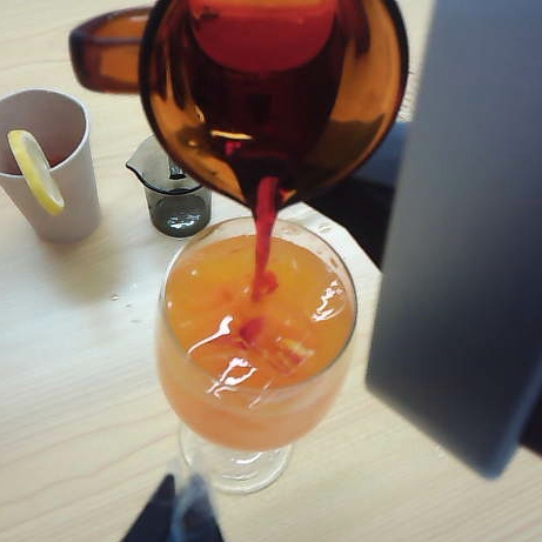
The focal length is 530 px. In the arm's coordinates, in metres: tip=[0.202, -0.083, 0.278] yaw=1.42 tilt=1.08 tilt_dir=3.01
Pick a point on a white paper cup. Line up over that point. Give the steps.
White paper cup: pixel (55, 118)
Spot straight below the gripper: below the picture
Error right in the picture: about -0.121 m
Error up in the picture: about 0.277 m
Picture right, in the arm's axes = (cos(yaw), sin(yaw)) = (cos(1.42), sin(1.42)) = (0.150, 0.989)
Picture up, in the arm's axes = (-sin(yaw), cos(yaw)) = (-0.989, 0.150)
Move = error right * picture right + error up * picture up = -0.121 * (0.150, 0.989) + 0.277 * (-0.989, 0.150) = (-0.292, -0.078) m
New position = tip + move = (0.202, -0.083) + (-0.292, -0.078) = (-0.090, -0.161) m
Length of the move = sqrt((-0.292)^2 + (-0.078)^2) = 0.302 m
Lined up before moving (within 0.02 m)? 0.302 >= 0.02, so no
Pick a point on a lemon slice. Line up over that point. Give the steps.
Lemon slice: pixel (29, 158)
Spot straight below the gripper: below the picture
Error right in the picture: about -0.109 m
Error up in the picture: about 0.201 m
Picture right, in the arm's axes = (cos(yaw), sin(yaw)) = (cos(1.42), sin(1.42)) = (0.150, 0.989)
Picture up, in the arm's axes = (-sin(yaw), cos(yaw)) = (-0.989, 0.150)
Move = error right * picture right + error up * picture up = -0.109 * (0.150, 0.989) + 0.201 * (-0.989, 0.150) = (-0.215, -0.078) m
New position = tip + move = (0.202, -0.083) + (-0.215, -0.078) = (-0.013, -0.161) m
Length of the move = sqrt((-0.215)^2 + (-0.078)^2) = 0.229 m
Lined up before moving (within 0.02 m)? 0.229 >= 0.02, so no
